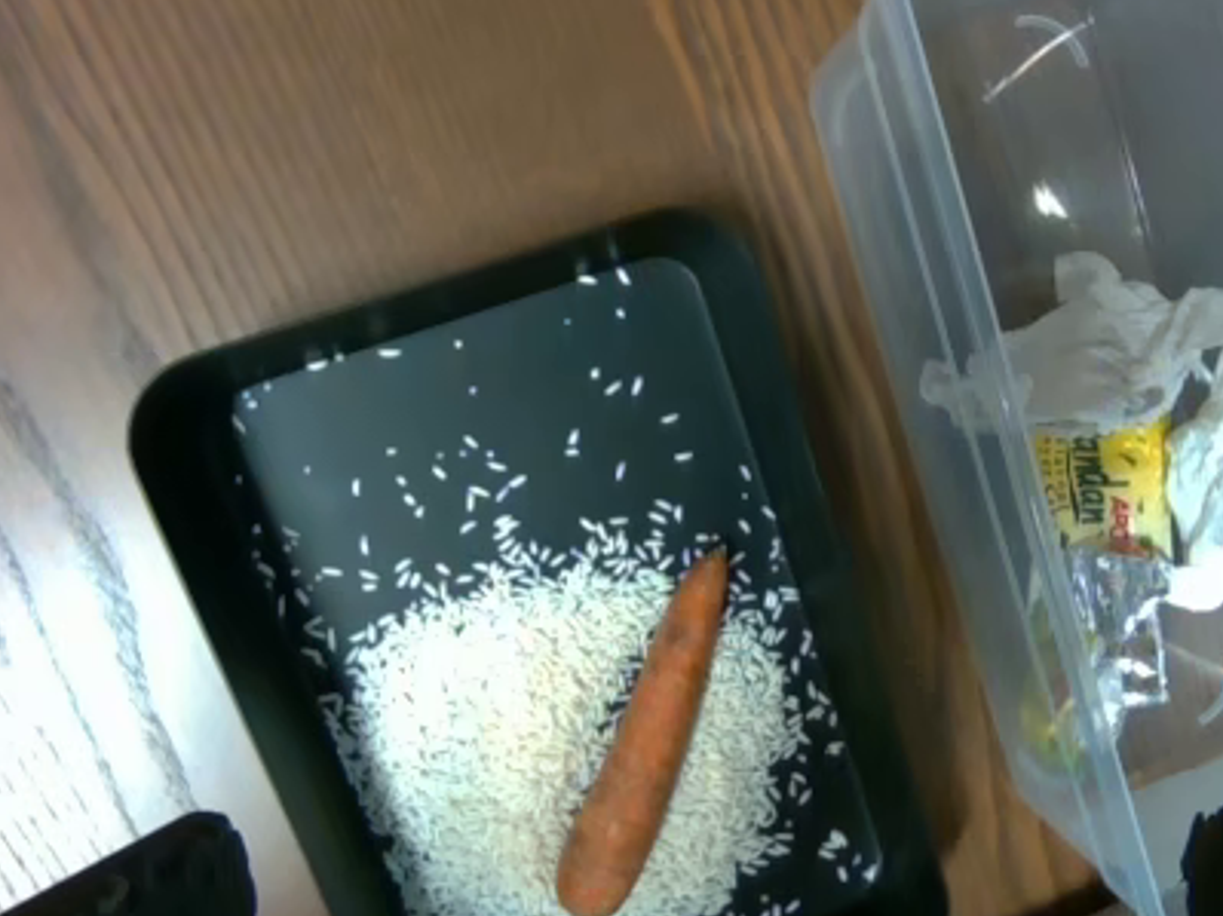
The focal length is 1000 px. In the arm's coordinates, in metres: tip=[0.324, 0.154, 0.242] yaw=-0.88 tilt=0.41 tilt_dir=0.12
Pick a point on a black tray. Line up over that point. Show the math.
Black tray: pixel (354, 390)
Spot straight below the gripper: (540, 526)
Gap right in the image: about -0.059 m
Gap up in the image: about 0.045 m
Image right, in the arm's axes = (cos(yaw), sin(yaw)) = (cos(-0.88), sin(-0.88)) = (0.637, -0.771)
Image up, in the arm's axes = (-sin(yaw), cos(yaw)) = (0.771, 0.637)
Move = gap right * image right + gap up * image up = -0.059 * (0.637, -0.771) + 0.045 * (0.771, 0.637) = (-0.003, 0.074) m
Goal = tip + move = (0.324, 0.154) + (-0.003, 0.074) = (0.321, 0.228) m
Distance to move = sqrt((-0.003)^2 + 0.074^2) = 0.074 m
Lined up before moving (within 0.02 m)? 0.074 >= 0.02, so no
